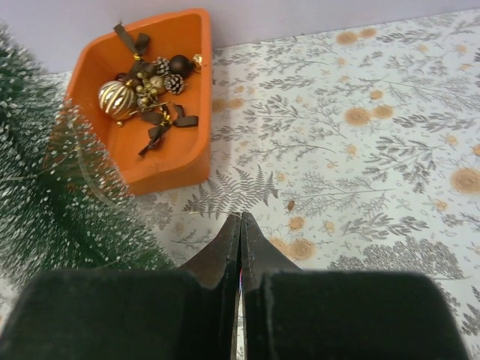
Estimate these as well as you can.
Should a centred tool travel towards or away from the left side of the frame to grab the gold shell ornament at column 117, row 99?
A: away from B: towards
B
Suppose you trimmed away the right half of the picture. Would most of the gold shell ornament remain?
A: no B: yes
B
